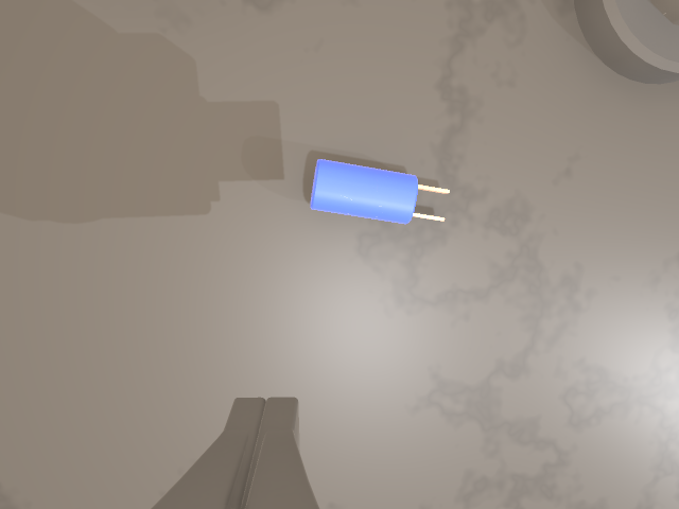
[request] which is nearer, the plug seen at 367,192 or point 674,248
[reply] the plug seen at 367,192
[request] Measure how far point 494,129 and the plug seen at 367,192 are from each other.
[reply] 7 cm
[request] How far does point 334,190 lie from the point of view of this shot?
[reply] 18 cm
[request] Depth estimate for point 504,128, please.
[reply] 21 cm
[request] Can you measure point 674,248 to point 334,190?
[reply] 18 cm
